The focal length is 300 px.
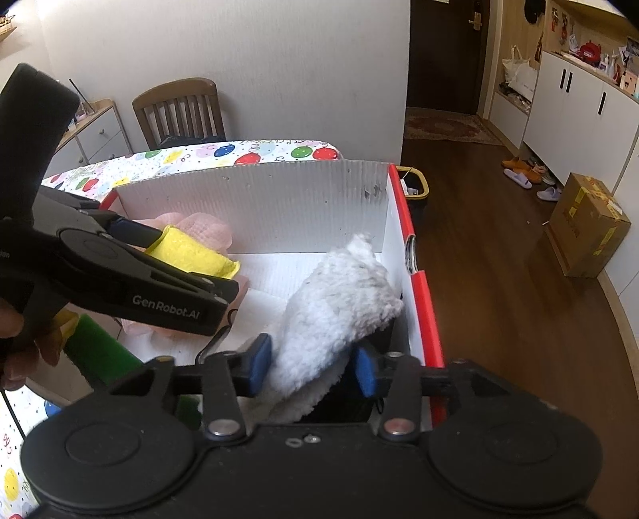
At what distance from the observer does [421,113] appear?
231.1 cm

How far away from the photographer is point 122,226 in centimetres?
19.0

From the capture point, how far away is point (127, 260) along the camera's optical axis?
4.32 inches

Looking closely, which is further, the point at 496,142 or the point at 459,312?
the point at 496,142

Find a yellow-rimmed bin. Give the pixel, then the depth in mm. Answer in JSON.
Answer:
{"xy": [415, 187], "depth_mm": 1191}

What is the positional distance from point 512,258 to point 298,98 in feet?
4.00

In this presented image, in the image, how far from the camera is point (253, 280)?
29.4cm

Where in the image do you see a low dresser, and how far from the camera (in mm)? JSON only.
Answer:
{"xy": [96, 133], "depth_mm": 912}

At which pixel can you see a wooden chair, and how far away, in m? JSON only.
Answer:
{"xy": [177, 109], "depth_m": 1.045}

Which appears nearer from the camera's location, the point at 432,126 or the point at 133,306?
the point at 133,306

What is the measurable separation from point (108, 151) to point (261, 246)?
1228 millimetres

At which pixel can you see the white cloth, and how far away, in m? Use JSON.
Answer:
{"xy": [339, 303], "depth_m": 0.126}

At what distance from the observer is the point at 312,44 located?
2.817 feet

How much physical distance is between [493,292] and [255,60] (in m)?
1.35

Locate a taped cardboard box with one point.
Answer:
[587, 225]

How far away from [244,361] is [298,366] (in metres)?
0.03

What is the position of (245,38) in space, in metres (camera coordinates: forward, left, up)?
(0.835, 0.255, 0.877)

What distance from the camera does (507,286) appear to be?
1.12m

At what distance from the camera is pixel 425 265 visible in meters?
1.23

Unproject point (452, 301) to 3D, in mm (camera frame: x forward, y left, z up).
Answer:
(1104, -556, -114)

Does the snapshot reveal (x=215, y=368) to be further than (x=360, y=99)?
No

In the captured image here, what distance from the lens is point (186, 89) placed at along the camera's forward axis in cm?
93.4
